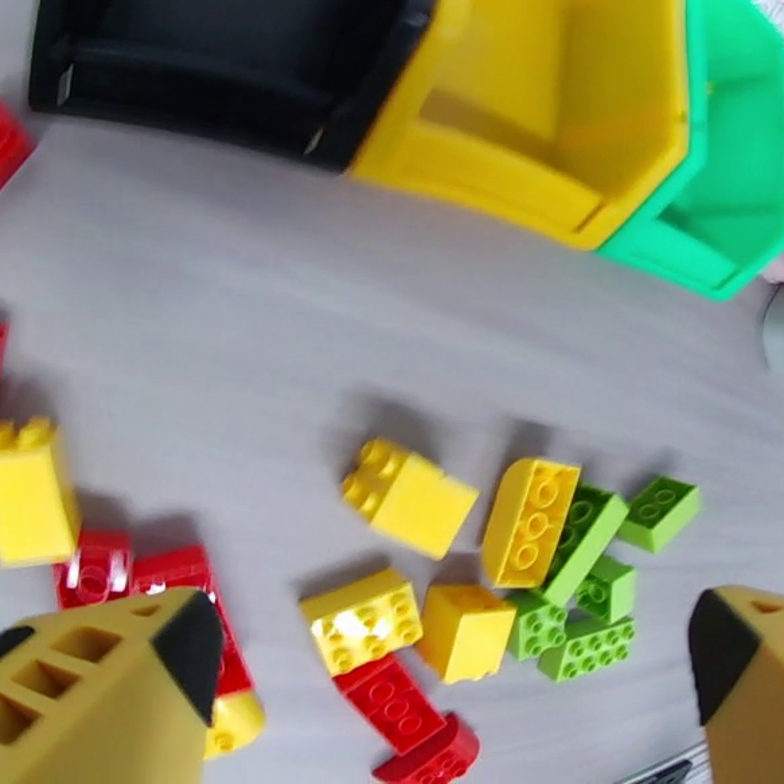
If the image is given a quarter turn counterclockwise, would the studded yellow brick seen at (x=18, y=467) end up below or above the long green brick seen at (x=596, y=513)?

Below

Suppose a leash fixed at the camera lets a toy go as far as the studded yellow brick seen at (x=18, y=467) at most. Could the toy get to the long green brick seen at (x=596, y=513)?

No

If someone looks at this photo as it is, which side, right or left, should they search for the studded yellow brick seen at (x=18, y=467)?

Left

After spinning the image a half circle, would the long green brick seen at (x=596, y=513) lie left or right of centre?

Left

